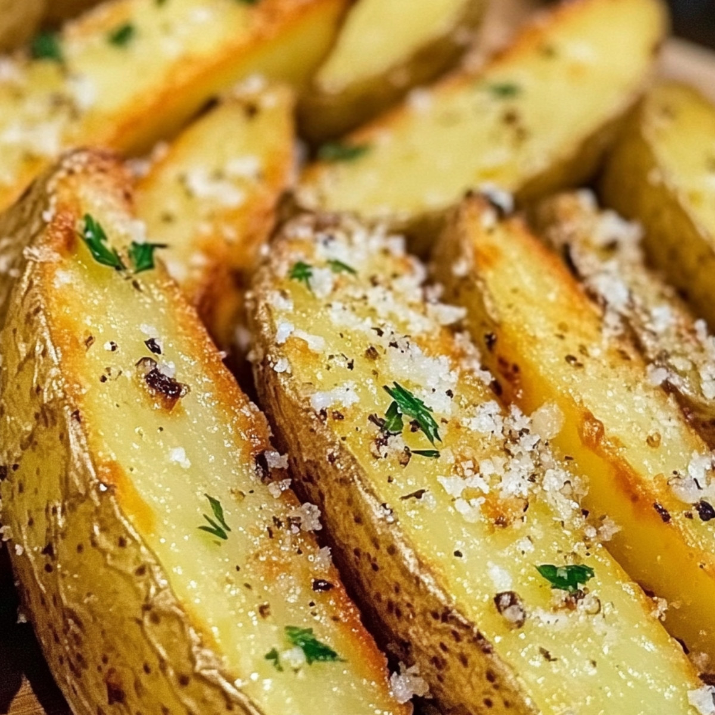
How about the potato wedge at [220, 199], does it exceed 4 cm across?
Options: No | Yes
No
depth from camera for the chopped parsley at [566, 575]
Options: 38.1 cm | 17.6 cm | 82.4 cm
17.6 cm
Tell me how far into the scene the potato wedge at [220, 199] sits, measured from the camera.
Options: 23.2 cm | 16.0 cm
23.2 cm
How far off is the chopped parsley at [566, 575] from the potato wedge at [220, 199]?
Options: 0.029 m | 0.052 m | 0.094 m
0.094 m
